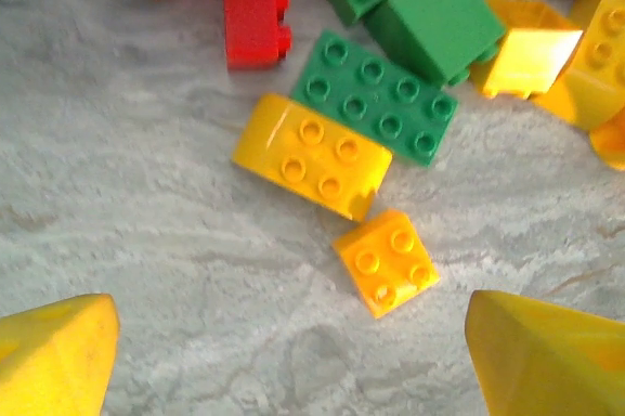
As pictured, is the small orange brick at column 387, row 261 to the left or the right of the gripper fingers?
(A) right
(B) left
(A)
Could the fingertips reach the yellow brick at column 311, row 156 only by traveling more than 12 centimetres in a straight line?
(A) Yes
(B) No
(B)
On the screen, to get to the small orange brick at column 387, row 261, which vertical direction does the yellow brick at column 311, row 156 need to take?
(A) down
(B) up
(A)
